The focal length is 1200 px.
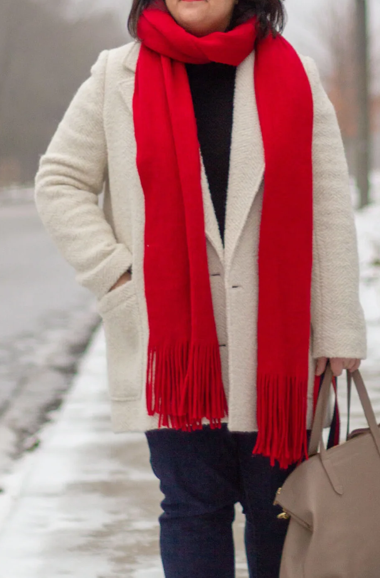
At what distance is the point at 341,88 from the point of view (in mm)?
45149

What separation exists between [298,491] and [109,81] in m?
1.00

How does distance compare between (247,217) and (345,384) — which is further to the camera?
(345,384)

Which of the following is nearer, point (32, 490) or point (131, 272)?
point (131, 272)

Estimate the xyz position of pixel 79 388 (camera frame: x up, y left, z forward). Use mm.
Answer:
(-579, 646, 6989)

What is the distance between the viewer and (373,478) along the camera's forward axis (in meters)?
2.62

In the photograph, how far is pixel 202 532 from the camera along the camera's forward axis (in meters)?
2.68

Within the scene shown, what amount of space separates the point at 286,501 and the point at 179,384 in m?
0.34

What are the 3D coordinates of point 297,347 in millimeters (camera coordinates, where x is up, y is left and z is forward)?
(-129, -235, 2619)

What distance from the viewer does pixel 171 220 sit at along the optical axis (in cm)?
257

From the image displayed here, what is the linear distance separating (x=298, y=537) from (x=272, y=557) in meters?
0.25

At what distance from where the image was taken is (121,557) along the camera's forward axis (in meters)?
3.90

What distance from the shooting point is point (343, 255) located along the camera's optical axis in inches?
106

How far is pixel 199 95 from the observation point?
2.69m

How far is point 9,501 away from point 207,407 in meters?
2.24

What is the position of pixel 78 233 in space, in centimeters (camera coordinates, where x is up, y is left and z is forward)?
(12, 25, 272)

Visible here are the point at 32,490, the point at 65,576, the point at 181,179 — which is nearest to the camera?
the point at 181,179

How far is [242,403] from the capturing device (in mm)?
2611

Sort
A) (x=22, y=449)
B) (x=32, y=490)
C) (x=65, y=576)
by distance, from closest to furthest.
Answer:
(x=65, y=576), (x=32, y=490), (x=22, y=449)

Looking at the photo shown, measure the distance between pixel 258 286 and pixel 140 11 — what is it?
70 centimetres

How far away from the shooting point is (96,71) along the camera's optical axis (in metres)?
2.73

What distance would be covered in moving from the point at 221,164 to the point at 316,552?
0.87 metres

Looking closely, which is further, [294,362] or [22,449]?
[22,449]
